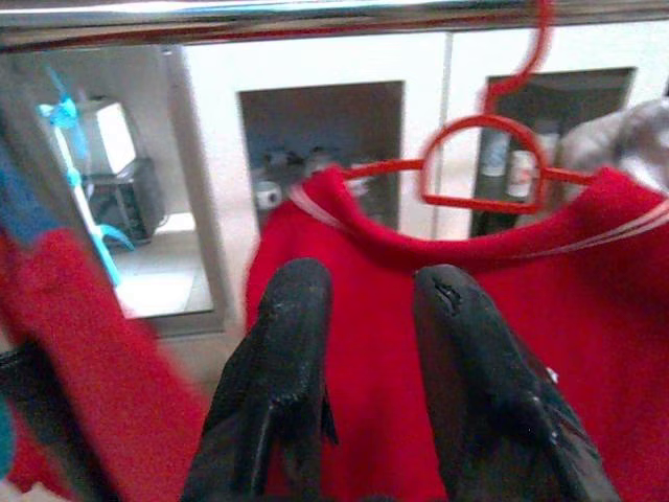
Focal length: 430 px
Operator: Out of the spot at (629, 270) and the spot at (298, 194), which one is the farther away?
A: the spot at (629, 270)
B: the spot at (298, 194)
Robot: B
Operator: Out of the spot at (278, 278) and the spot at (601, 123), which one is the farther away?
A: the spot at (278, 278)
B: the spot at (601, 123)
Robot: B
Operator: Out of the spot at (247, 161) and the spot at (292, 328), which one is the farther away?
A: the spot at (247, 161)
B: the spot at (292, 328)
Robot: A
Operator: What depth does the camera see the spot at (502, 338) at?
A: 29.0cm
B: 6.7cm
C: 3.3cm
D: 14.0cm
Robot: B
